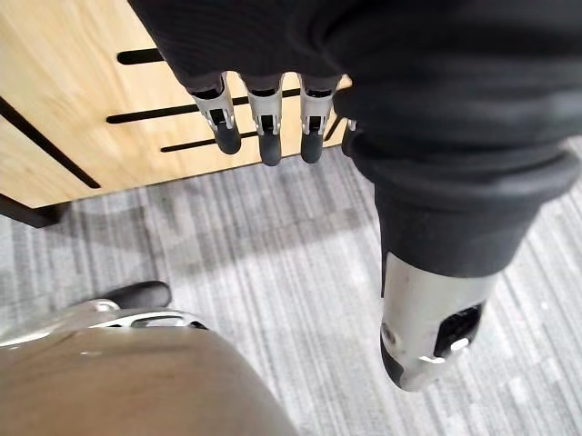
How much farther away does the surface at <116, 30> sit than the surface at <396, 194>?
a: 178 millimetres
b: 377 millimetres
a
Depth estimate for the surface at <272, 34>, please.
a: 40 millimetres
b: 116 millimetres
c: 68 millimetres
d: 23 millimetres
c
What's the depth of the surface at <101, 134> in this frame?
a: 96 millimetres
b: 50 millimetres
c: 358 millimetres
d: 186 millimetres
c
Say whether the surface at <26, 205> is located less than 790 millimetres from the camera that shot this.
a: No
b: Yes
b
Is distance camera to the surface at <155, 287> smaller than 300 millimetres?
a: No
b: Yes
a
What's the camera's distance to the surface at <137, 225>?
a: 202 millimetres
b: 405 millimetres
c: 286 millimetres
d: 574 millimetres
d
